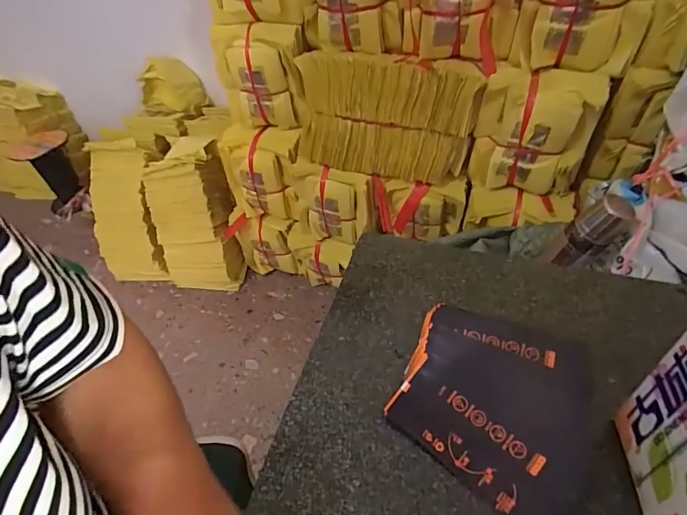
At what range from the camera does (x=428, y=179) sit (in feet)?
3.326

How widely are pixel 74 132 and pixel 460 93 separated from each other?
2.003 m

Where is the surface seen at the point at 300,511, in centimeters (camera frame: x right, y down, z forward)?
(-2.9, 17.3, 27.6)

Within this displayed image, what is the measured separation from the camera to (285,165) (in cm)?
114.4

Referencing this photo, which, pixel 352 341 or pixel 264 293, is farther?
pixel 264 293

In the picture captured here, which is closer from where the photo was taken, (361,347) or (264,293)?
(361,347)

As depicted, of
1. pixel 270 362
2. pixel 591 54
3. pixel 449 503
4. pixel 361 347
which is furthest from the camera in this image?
pixel 270 362

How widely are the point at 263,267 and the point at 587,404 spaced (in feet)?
4.143

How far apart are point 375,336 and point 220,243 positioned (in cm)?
106.0

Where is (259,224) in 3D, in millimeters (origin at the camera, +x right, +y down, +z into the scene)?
(-269, -106, 1301)

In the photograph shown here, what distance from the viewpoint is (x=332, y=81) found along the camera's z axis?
946 mm

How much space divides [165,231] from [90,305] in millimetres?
1199

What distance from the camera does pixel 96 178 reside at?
142.3cm

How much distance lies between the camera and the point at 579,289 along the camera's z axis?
1.339 ft

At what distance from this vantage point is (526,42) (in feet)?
2.684

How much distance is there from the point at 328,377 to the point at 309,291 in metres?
1.101

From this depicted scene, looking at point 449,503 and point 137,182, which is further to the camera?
point 137,182

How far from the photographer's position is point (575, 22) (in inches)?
29.94

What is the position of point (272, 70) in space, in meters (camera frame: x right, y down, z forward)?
(-0.187, -0.491, 1.065)

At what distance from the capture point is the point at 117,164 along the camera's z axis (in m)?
1.374

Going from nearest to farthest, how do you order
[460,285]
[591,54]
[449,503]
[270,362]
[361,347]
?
1. [449,503]
2. [361,347]
3. [460,285]
4. [591,54]
5. [270,362]

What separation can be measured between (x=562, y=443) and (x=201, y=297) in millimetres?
1322

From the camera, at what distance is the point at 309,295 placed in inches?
56.33
